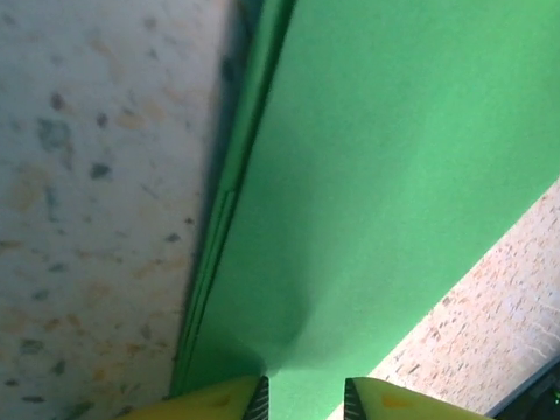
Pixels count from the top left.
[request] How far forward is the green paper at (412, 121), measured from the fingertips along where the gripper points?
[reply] About 0.017 metres
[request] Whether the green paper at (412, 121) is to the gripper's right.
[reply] Yes
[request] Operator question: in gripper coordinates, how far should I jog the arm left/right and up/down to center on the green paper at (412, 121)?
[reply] Right by 0.020 metres and up by 0.053 metres
